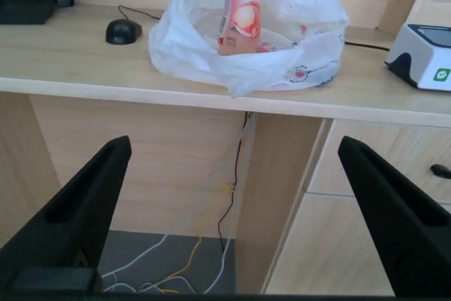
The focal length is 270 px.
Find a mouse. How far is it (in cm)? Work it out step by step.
Position in the image: (123, 32)
Edges: (106, 32), (141, 32)
Apparent size = 141 - 106 = 35 px
Real size ≈ 5.9 cm
Distance = focal length × real size / apparent size = 270 × 5.9 / 35 = 45.5 cm
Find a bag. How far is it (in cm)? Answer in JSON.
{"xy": [296, 63], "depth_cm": 30.8}
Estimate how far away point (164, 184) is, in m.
1.043
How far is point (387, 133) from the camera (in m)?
0.347
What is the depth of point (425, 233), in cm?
7.6
